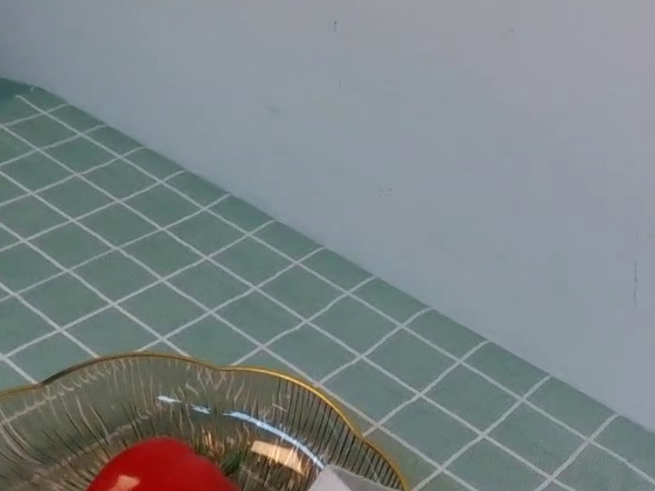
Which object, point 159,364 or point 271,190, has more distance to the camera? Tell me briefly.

I'd go with point 271,190.

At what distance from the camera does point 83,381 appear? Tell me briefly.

Point 83,381 sits about 480mm away.

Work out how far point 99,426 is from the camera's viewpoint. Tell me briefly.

Close to 480mm.

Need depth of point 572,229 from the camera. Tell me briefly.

The depth is 558mm.

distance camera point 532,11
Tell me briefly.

Maybe 521mm.

